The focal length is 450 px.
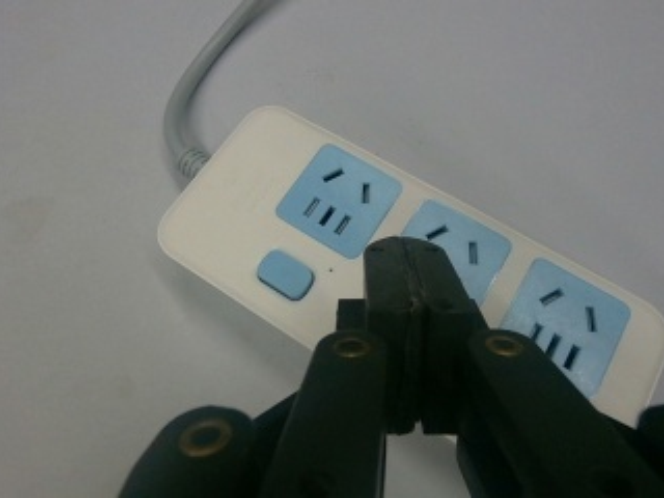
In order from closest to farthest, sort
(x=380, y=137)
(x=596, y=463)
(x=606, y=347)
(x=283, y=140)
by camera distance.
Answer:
(x=596, y=463) < (x=606, y=347) < (x=283, y=140) < (x=380, y=137)

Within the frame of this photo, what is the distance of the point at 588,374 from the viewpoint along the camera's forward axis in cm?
13.1

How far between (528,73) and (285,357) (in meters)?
0.167

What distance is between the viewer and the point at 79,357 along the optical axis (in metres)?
0.178

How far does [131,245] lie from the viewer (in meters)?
0.192

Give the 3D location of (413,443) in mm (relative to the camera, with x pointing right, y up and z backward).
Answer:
(29, -68, -156)

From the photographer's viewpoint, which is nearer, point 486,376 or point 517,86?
point 486,376

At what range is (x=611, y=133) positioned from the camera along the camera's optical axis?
0.620 feet

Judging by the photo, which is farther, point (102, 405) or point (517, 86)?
point (517, 86)

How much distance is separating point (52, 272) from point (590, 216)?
22.1 cm

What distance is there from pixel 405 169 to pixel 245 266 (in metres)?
0.082

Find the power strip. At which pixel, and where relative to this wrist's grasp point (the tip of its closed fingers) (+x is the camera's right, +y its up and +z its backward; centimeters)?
[229,198], offset (-5.2, 2.7, -5.1)

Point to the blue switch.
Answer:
(285, 277)

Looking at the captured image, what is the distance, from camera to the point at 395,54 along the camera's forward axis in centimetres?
21.3

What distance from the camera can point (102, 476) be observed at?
0.532 feet

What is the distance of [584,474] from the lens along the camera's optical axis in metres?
0.047

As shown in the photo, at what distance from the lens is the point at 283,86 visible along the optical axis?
212 millimetres

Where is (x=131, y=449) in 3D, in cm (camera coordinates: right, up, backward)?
(-7.1, -7.2, -16.4)

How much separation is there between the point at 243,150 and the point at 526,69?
0.446 ft
